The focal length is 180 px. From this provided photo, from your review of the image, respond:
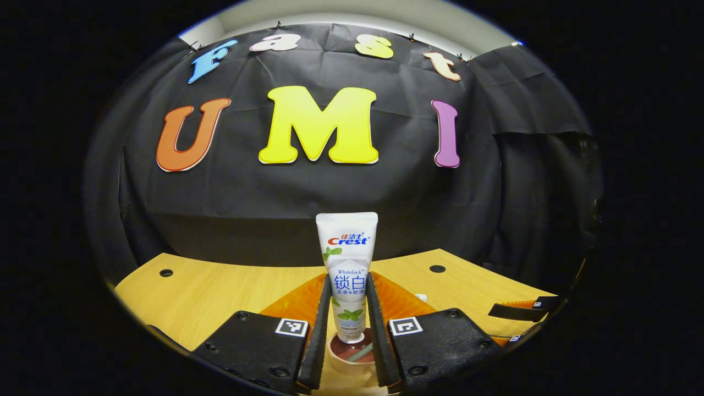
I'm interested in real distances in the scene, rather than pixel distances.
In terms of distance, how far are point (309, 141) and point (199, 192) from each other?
368mm

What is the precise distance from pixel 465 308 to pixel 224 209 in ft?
2.13

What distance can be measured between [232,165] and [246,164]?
43 millimetres

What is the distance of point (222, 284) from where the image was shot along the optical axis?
1.004 ft

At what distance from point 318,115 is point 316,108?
0.03 meters

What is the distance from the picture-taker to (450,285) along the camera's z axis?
1.153ft

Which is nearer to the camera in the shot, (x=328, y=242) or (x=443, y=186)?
(x=328, y=242)

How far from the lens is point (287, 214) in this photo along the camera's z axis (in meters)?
0.44

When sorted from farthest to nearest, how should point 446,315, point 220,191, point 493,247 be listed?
point 493,247 > point 220,191 > point 446,315

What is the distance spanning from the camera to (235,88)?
37.5cm

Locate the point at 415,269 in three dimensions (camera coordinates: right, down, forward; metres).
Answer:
(0.194, 0.228, 0.461)

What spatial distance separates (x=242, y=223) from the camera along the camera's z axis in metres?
0.41

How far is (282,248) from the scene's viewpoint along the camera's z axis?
44.7 centimetres

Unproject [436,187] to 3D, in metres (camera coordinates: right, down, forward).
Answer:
(0.311, -0.057, 0.575)

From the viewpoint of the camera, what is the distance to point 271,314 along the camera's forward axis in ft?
0.24

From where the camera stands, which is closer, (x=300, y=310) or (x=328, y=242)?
(x=300, y=310)

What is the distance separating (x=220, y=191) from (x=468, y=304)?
69.3 centimetres

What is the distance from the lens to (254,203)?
1.374 ft

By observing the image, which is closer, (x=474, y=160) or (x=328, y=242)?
(x=328, y=242)

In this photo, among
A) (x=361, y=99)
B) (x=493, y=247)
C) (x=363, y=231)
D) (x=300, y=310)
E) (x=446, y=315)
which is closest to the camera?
(x=446, y=315)

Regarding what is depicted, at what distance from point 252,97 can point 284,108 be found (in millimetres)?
131

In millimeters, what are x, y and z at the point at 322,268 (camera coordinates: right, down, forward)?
(-81, 220, 468)

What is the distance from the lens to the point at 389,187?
0.53 m
